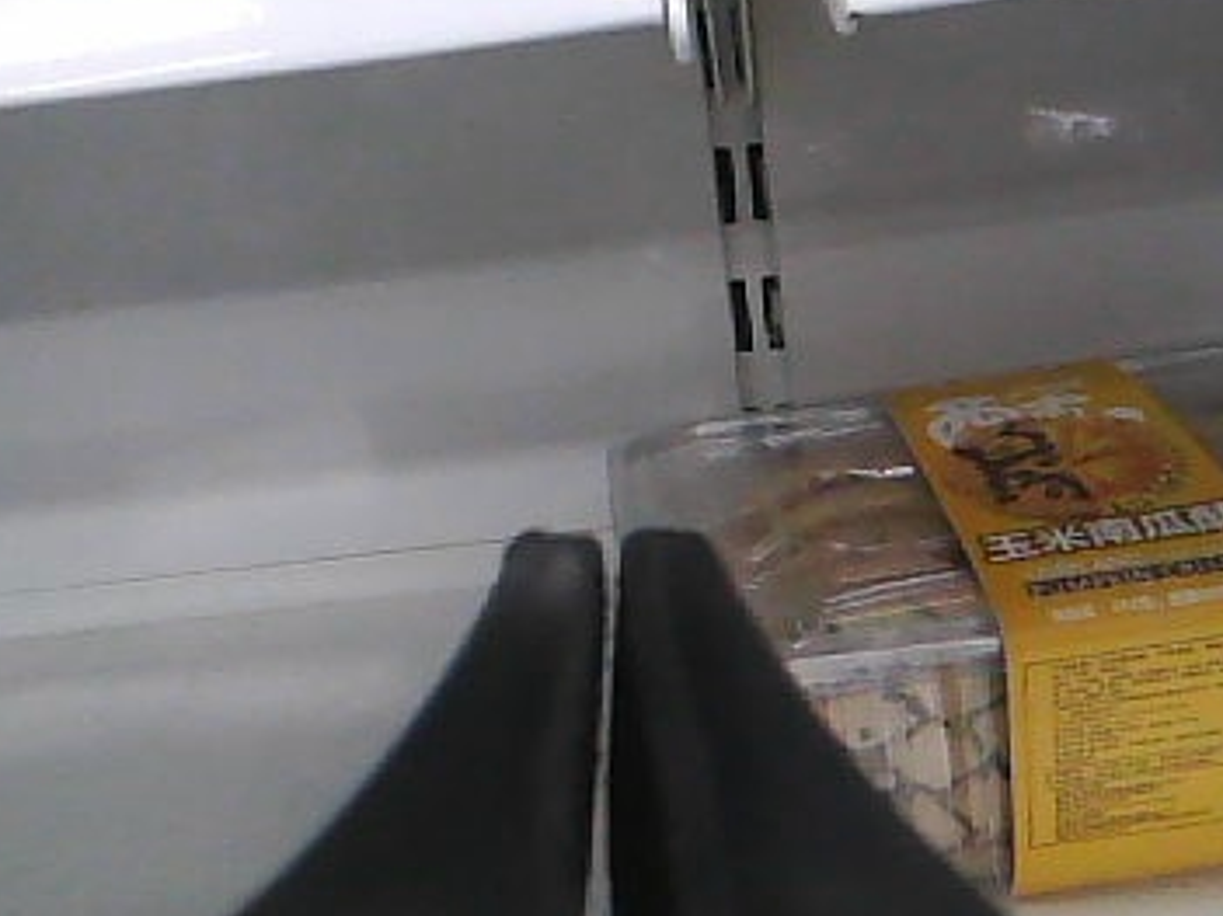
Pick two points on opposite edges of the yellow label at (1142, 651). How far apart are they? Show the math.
Actual size ≈ 15.9 cm
Edge pixels: (1070, 366), (1197, 869)
Size in pixels = √((1197 − 1070)² + (869 − 366)²) = 519 px
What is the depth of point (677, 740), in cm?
8.8
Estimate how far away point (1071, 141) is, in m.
0.61
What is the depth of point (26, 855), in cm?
55.3
